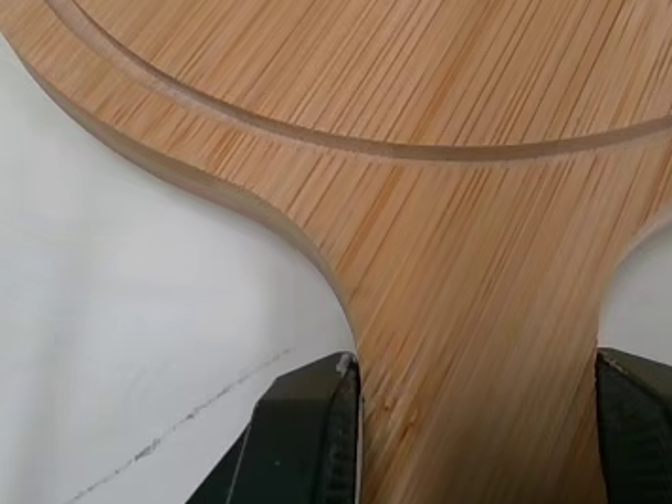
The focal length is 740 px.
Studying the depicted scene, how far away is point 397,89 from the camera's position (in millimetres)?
117

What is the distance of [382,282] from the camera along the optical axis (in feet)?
0.331

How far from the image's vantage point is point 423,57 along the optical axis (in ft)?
0.394

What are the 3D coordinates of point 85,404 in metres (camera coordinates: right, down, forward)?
(-0.037, 0.023, 0.114)

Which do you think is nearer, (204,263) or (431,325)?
(431,325)

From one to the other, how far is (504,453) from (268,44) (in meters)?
0.075

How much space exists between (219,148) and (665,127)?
0.067 metres

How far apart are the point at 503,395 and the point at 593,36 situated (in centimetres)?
6.3

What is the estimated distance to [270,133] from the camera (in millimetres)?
115

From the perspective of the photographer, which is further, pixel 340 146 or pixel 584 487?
pixel 340 146

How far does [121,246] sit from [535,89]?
72mm

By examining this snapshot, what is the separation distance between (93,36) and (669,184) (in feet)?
0.310

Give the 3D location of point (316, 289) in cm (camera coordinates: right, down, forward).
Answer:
(-0.3, 0.6, 12.1)

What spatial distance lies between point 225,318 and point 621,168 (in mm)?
65

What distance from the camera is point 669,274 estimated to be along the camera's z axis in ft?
0.387

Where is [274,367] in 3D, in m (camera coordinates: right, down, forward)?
(-0.009, 0.018, 0.115)

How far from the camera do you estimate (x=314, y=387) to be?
0.080 m

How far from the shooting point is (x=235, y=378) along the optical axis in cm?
11.5

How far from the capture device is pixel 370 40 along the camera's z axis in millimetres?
123

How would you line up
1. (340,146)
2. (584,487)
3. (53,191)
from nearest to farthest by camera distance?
(584,487), (340,146), (53,191)

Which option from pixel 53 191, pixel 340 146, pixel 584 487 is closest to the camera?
pixel 584 487

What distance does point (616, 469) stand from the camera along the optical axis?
3.19 inches
